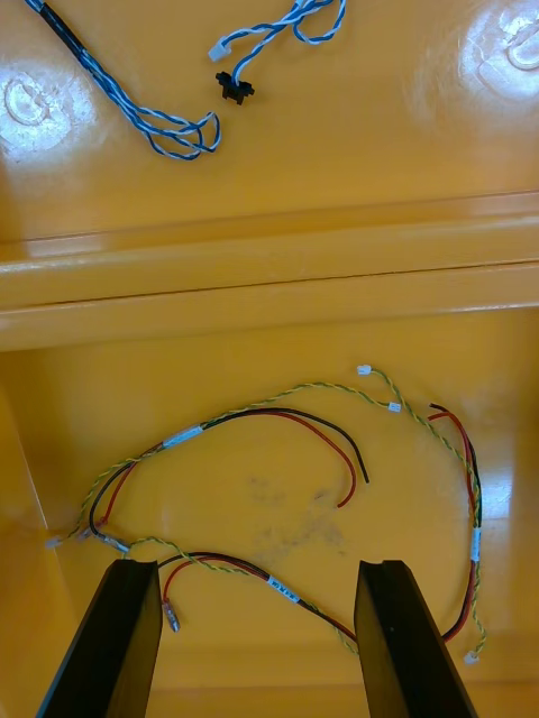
Question: depth from camera for the surface at x=504, y=645
Answer in mm.
Answer: 277 millimeters

Question: Depth estimate for the surface at x=99, y=269, please. Answer in mm.
Answer: 144 millimeters

Question: Is the surface at x=514, y=456 more in the foreground than the surface at x=471, y=163?
Answer: No

Question: Which is farther out, the surface at x=164, y=147 or the surface at x=513, y=559?
Answer: The surface at x=513, y=559

